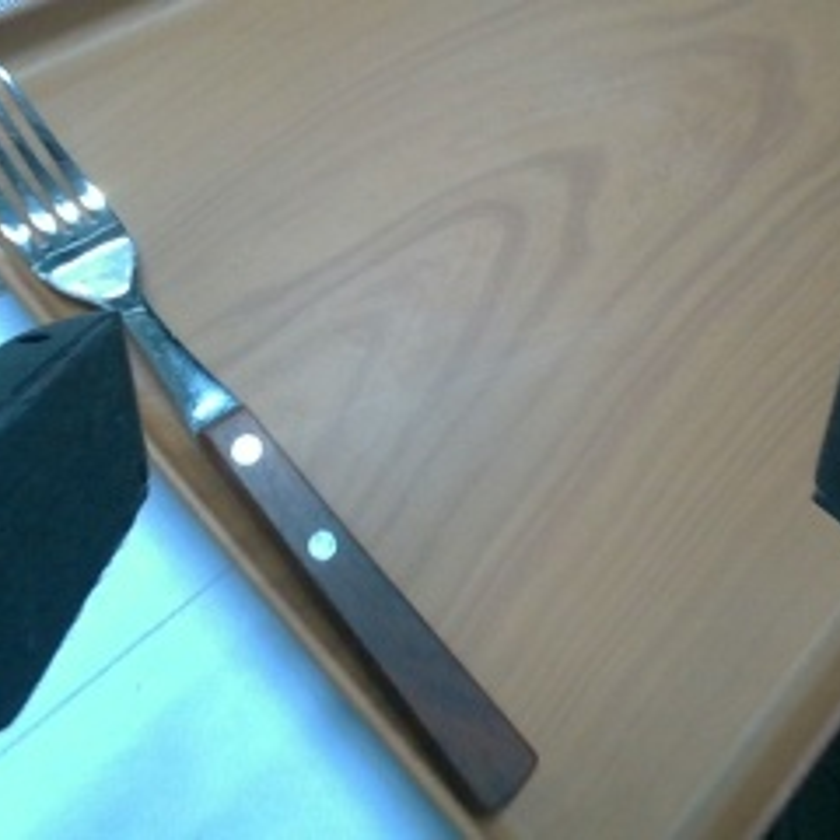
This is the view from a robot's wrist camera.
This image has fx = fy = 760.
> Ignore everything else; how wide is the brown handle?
Width-wise, the brown handle comes in at 0.5 in.
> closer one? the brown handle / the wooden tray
Of the brown handle and the wooden tray, the shallower in depth is the brown handle.
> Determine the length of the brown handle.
Tip to tip, the brown handle measures about 3.8 in.
